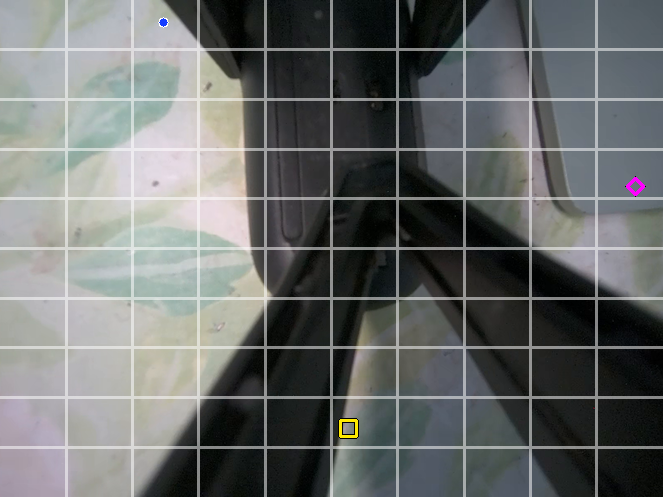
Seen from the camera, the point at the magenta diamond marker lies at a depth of 10.4 cm.
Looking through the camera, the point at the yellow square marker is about 9.3 cm away.
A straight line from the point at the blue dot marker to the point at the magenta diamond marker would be 18.0 cm long.
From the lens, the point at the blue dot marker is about 9.1 cm away.
